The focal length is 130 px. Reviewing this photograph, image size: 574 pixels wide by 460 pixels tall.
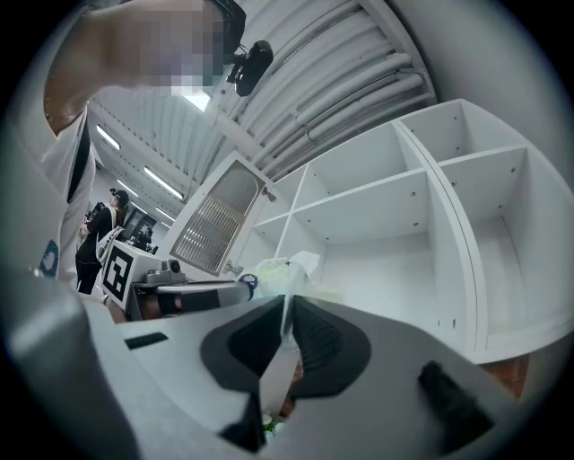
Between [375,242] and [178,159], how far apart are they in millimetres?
3579

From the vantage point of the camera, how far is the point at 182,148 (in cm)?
196.9

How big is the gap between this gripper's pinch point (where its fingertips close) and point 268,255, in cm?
61.4

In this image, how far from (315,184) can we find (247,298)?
0.587m

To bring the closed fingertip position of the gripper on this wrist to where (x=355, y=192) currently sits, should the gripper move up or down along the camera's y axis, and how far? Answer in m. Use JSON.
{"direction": "up", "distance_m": 0.145}

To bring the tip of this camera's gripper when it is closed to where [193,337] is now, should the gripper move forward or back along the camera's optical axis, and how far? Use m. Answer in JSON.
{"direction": "back", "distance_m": 0.067}

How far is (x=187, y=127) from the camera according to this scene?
1557 mm

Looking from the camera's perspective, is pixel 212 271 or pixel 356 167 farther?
pixel 356 167

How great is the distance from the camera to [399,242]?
0.382 metres

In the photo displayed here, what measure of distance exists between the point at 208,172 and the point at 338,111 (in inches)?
100.20

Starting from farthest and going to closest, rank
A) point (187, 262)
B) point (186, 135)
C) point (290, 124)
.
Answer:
point (186, 135), point (290, 124), point (187, 262)

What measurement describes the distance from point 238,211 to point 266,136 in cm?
140.9

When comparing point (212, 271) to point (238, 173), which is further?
point (238, 173)

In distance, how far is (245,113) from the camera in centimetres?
132.2

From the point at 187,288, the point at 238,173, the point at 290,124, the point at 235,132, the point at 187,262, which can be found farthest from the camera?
the point at 235,132

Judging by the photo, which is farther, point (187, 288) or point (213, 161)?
point (213, 161)

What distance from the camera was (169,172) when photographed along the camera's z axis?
7.869 ft

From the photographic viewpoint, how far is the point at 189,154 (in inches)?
82.01

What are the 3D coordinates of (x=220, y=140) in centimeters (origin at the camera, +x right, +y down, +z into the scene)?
(-106.0, -135.7, 172.7)

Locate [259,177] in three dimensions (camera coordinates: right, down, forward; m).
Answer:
(-0.176, -0.306, 0.760)

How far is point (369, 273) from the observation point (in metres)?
0.408

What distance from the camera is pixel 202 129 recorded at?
1590 millimetres

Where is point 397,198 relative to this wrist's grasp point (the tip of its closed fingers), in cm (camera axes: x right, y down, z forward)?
(27.3, -13.0, 17.2)

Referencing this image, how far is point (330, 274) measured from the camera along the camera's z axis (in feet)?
1.680

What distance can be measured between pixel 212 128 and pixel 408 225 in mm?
2424

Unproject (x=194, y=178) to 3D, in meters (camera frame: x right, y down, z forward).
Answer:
(-2.224, -1.191, 2.678)

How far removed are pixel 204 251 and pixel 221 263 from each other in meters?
0.089
